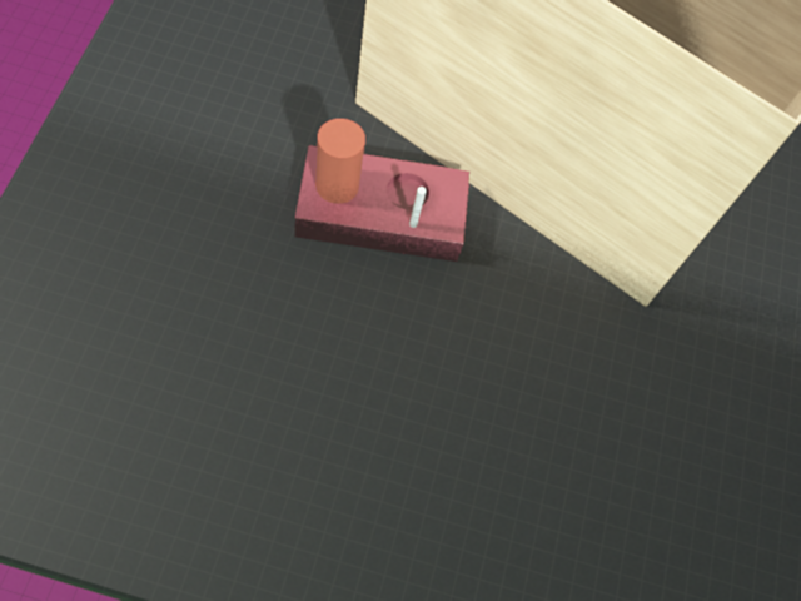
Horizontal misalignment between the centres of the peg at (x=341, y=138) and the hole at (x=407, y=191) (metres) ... 0.044
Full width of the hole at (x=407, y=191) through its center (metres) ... 0.027
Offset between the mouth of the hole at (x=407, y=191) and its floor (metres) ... 0.006
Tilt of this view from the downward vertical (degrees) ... 27
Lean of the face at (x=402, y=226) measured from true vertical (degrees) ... 89
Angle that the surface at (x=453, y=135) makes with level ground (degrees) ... 90
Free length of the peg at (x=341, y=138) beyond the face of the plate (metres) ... 0.049
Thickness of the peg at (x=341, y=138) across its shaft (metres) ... 0.027
